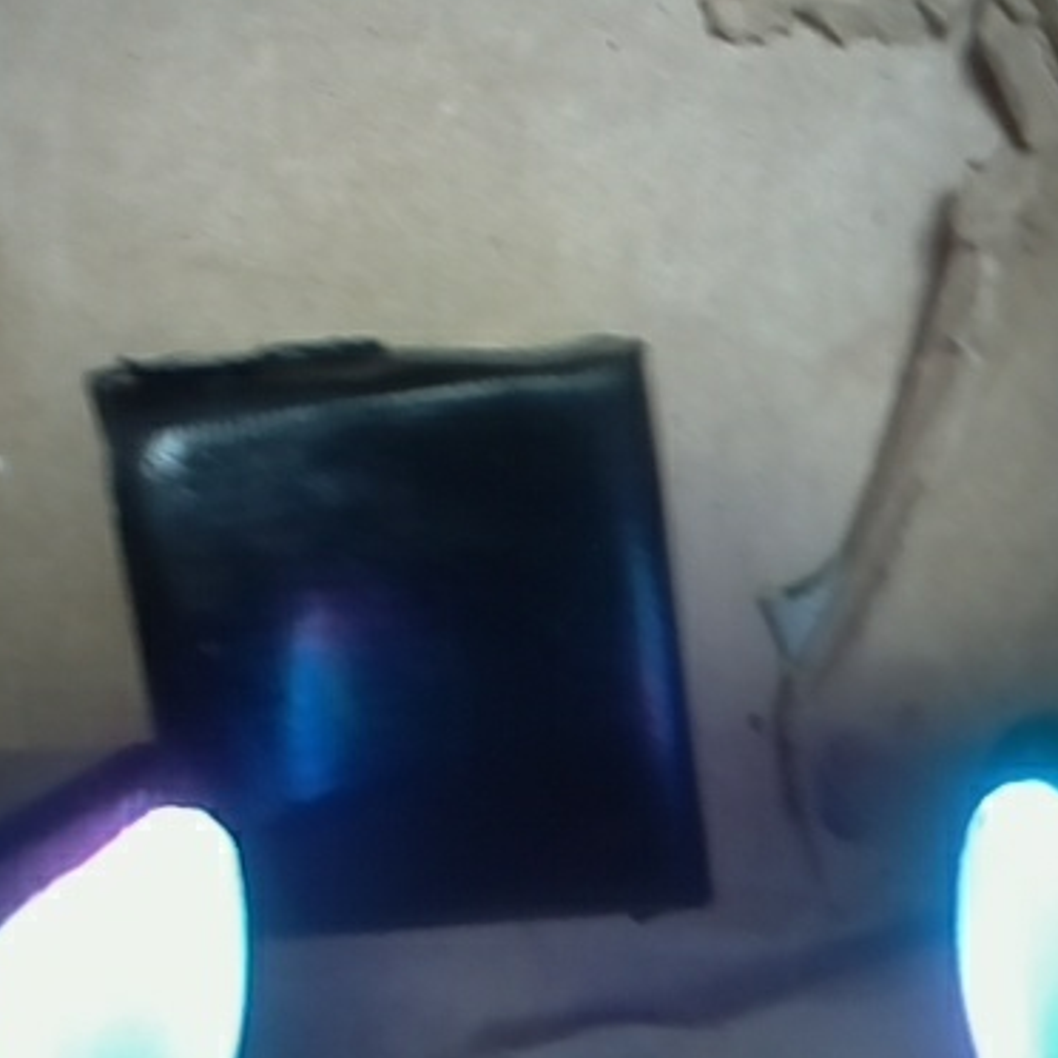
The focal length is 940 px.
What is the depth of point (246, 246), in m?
0.085
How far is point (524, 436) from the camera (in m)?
0.069
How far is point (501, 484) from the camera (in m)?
0.069
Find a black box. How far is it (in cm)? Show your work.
Location: (408, 624)
Edge pixels: (145, 672), (672, 603)
Apparent size = sqrt((672 - 145)^2 + (672 - 603)^2) = 531 px
True size ≈ 4.1 cm
Distance from the camera = focal length * true size / apparent size = 940 * 4.1 / 531 = 7.3 cm
